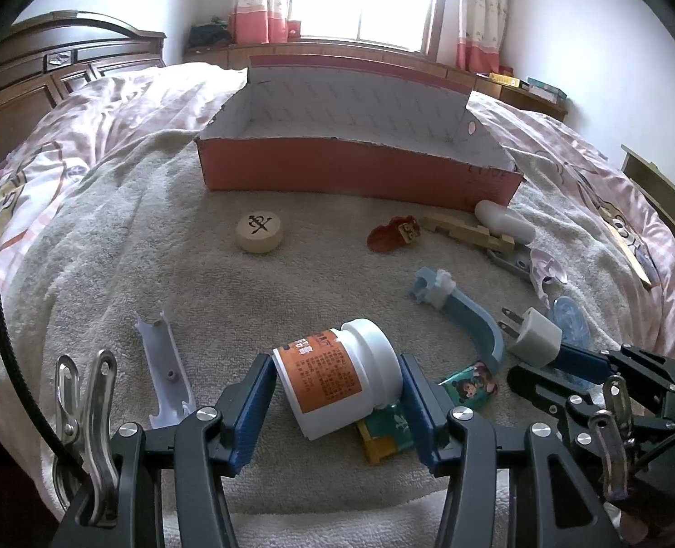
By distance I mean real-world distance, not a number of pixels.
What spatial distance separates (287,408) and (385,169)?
0.563 feet

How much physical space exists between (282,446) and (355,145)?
0.184 meters

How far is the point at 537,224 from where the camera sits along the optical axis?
245 mm

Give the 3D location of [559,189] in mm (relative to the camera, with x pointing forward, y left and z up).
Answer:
(323, -348, 138)

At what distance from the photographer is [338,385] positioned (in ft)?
0.300

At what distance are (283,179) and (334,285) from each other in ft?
0.306

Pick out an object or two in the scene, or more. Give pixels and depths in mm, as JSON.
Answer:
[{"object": "red toy", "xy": [392, 239], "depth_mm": 182}, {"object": "orange label", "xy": [341, 383], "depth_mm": 92}, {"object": "open red box", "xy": [359, 164], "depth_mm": 192}, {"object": "lilac strip", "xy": [164, 369], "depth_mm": 116}]

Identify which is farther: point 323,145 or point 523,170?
point 523,170

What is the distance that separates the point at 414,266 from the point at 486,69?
300.5cm

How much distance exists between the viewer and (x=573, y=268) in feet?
0.694

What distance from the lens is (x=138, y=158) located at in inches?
9.39

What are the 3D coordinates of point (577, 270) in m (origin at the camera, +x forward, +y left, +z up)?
(0.211, -0.250, 0.008)

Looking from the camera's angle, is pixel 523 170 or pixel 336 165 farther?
pixel 523 170

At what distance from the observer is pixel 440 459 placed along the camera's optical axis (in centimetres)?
6.1

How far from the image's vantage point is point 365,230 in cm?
19.7

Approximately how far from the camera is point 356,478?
97mm

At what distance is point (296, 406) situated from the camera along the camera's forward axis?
0.284 ft

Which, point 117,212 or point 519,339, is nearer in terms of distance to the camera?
point 519,339
